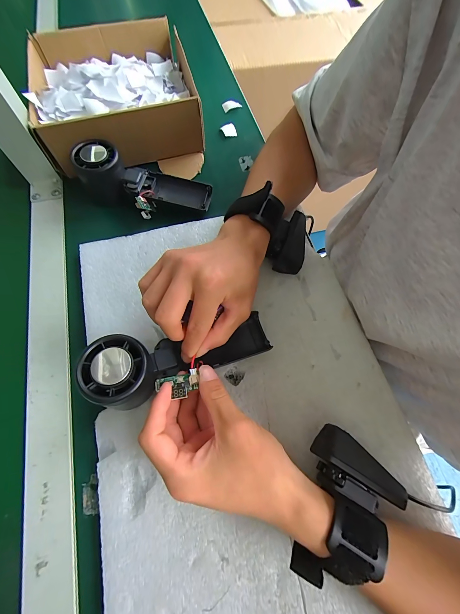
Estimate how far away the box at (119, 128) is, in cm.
37.9
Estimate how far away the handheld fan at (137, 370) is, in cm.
23.5
